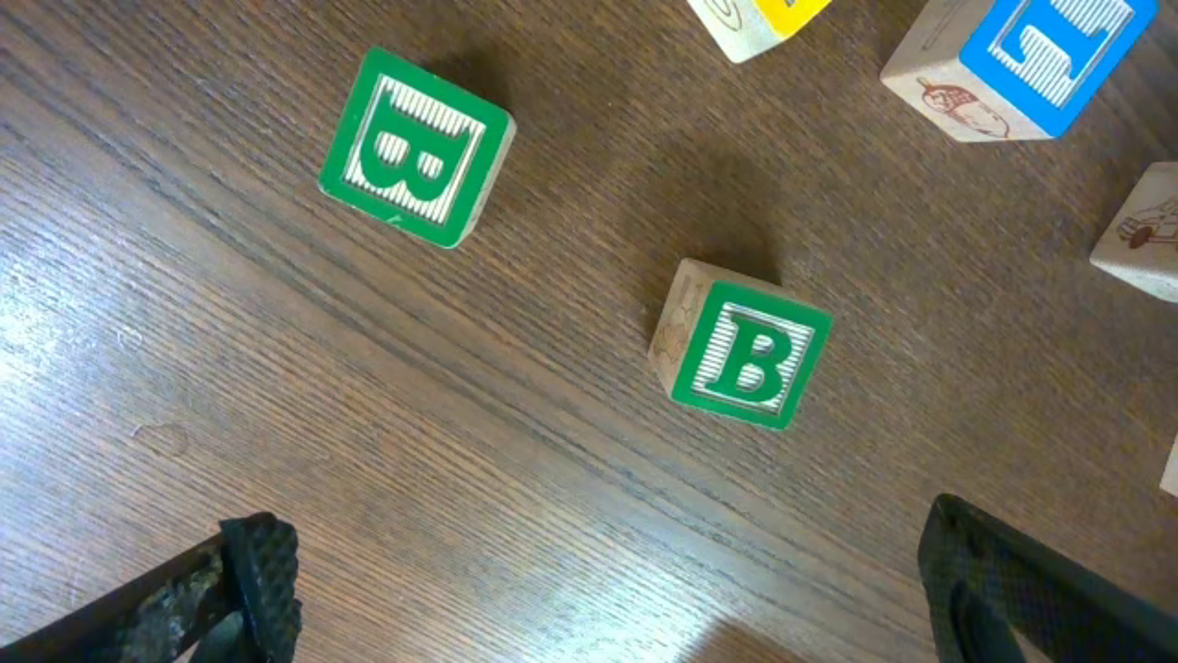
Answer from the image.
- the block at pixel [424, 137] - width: 3cm.
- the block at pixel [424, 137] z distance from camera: 12cm.
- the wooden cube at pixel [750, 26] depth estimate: 13cm.
